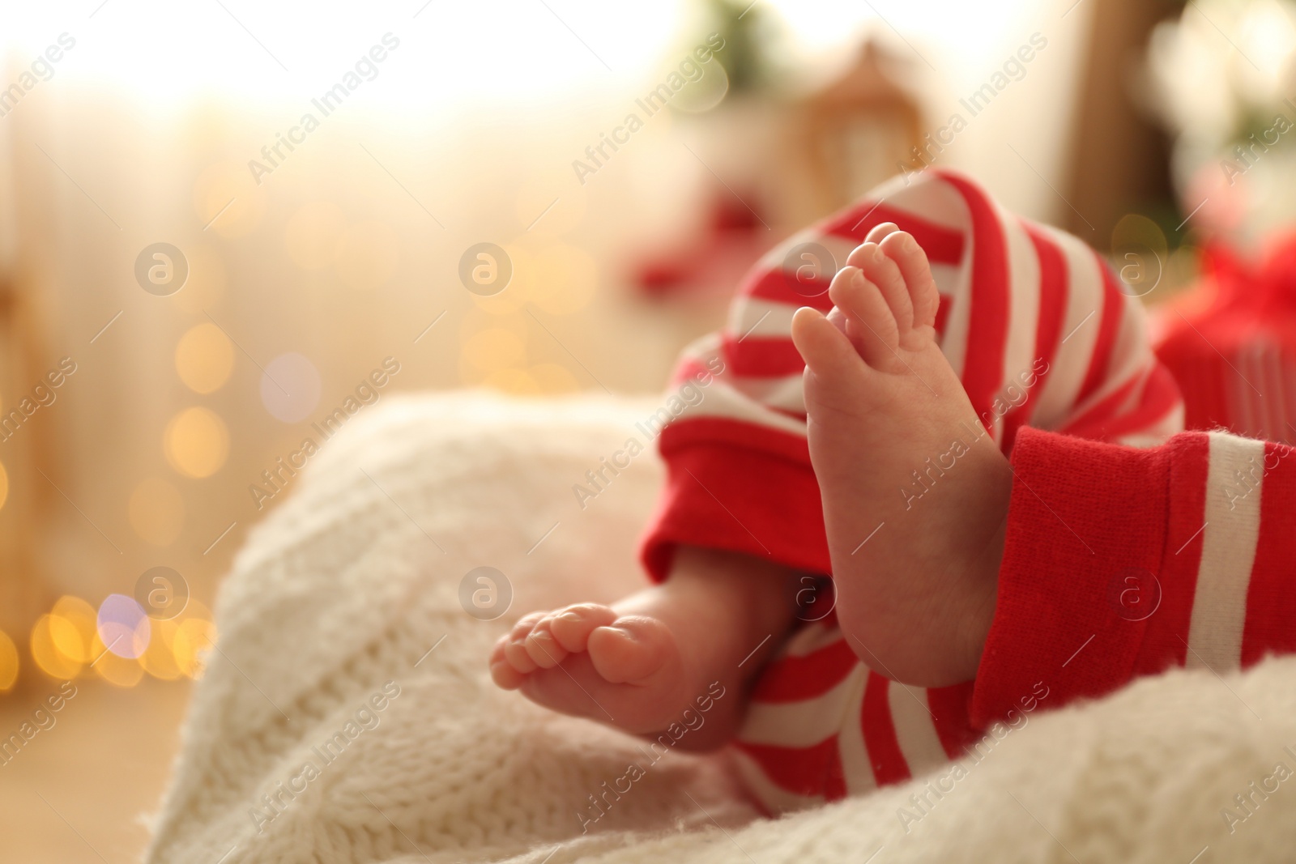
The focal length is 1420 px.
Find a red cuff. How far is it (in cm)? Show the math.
Position in the image: (1082, 572)
Edges: (1046, 704), (1124, 447)
Size in the image = √((1124 - 1046)² + (704 - 447)²) = 269 px
Real size ≈ 4.7 cm
Distance = focal length × real size / size in the image = 1420 × 4.7 / 269 = 24.8 cm
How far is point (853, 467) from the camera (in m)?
0.256
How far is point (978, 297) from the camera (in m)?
0.303
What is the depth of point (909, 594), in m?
0.258
